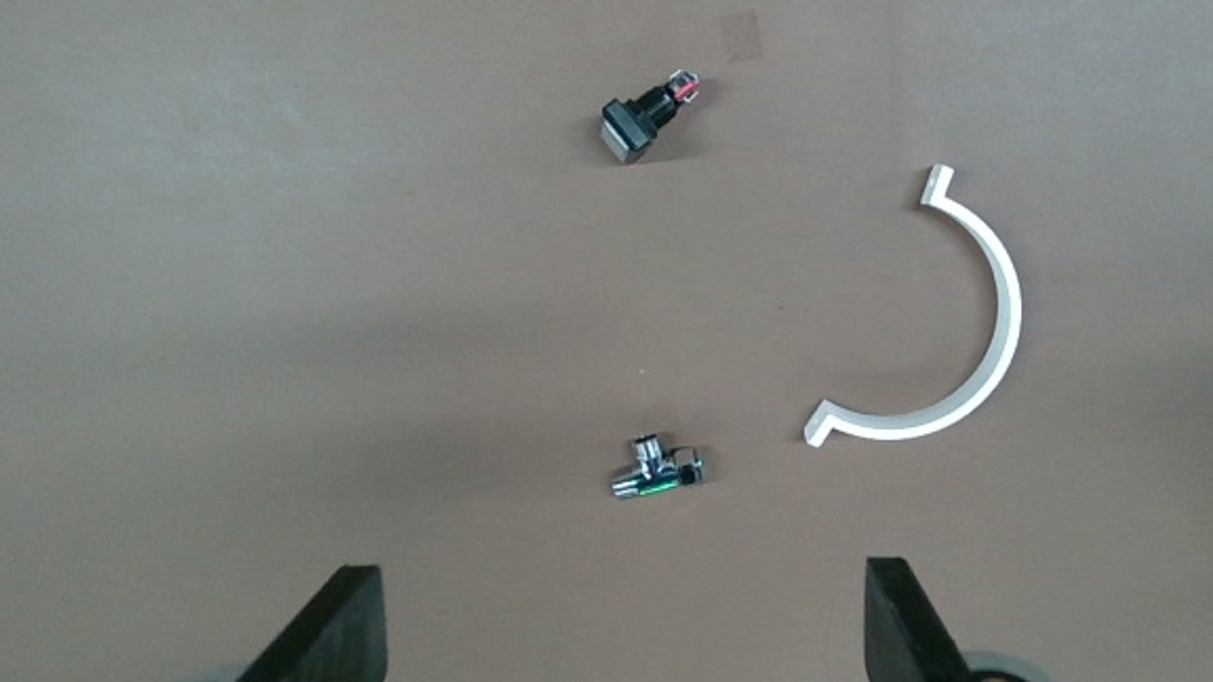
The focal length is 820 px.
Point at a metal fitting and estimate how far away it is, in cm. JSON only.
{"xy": [677, 468], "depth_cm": 53.8}
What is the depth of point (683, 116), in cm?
52.3
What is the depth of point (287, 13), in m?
0.526
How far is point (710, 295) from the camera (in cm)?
53.6
